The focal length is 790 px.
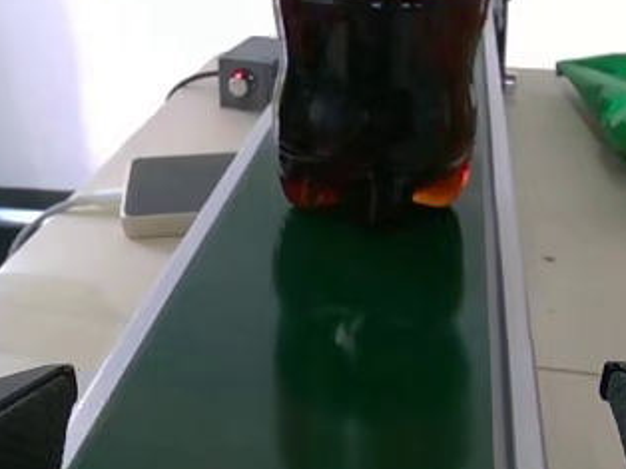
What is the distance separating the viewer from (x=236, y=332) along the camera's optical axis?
18.8 centimetres

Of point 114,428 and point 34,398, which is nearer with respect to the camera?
point 34,398

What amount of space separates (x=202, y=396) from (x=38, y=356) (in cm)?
17.3

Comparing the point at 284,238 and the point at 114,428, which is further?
the point at 284,238

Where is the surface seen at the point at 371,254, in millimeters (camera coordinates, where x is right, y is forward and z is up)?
(16, 226, -6)

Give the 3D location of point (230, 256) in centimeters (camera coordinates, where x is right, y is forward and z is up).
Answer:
(-2.4, 22.4, -0.6)

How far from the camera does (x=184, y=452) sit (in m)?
0.15

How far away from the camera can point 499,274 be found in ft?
0.70

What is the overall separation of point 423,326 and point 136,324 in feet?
0.23

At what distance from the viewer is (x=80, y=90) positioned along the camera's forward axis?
96.9 cm

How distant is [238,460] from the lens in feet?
0.49

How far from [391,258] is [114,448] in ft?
0.33

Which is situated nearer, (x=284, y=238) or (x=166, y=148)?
(x=284, y=238)

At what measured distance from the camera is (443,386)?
0.17 meters

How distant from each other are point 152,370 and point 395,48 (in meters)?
0.11

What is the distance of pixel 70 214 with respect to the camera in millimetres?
429

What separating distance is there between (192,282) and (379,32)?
3.27 inches

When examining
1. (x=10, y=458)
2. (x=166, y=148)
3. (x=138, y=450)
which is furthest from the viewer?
(x=166, y=148)

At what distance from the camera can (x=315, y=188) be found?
24.2cm

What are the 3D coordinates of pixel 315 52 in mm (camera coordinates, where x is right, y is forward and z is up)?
(0, 226, 50)

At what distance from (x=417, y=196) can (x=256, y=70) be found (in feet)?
1.18

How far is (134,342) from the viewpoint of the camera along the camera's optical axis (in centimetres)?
18.4

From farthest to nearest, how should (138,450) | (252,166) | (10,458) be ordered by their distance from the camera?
(252,166)
(138,450)
(10,458)
